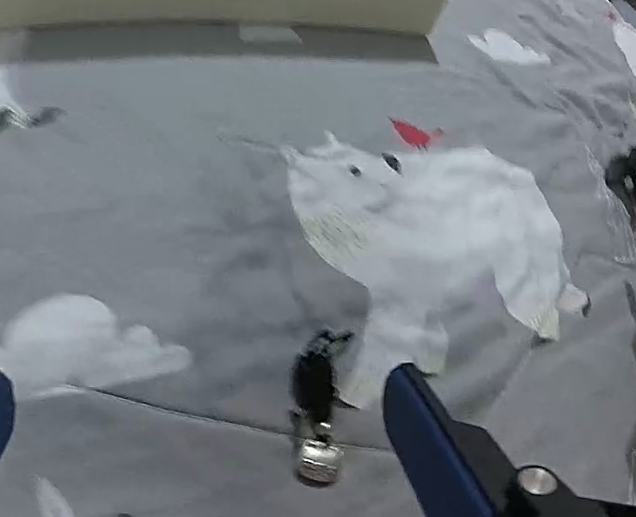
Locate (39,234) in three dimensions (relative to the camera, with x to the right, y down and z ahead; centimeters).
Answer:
(-10.1, -0.8, 17.5)

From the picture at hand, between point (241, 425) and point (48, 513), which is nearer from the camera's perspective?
point (48, 513)

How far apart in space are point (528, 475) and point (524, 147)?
9.94 inches

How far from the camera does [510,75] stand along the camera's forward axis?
33.5 cm

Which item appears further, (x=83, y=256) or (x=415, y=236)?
(x=415, y=236)

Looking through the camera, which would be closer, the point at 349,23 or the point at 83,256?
the point at 83,256

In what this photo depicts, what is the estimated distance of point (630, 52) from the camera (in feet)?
1.492

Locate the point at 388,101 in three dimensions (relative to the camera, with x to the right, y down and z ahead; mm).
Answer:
(40, -82, 275)

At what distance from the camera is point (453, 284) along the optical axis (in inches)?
8.76

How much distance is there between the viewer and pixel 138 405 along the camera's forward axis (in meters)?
0.157

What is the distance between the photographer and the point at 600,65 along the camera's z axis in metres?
0.401

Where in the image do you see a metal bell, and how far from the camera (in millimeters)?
(319, 463), 165 millimeters

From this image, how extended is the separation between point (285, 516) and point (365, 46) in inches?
9.96

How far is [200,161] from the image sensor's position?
8.49 inches

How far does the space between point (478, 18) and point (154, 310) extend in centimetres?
33.3

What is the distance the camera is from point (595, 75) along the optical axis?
0.387 metres

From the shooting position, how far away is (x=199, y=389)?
167mm

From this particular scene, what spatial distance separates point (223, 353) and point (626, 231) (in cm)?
25.6
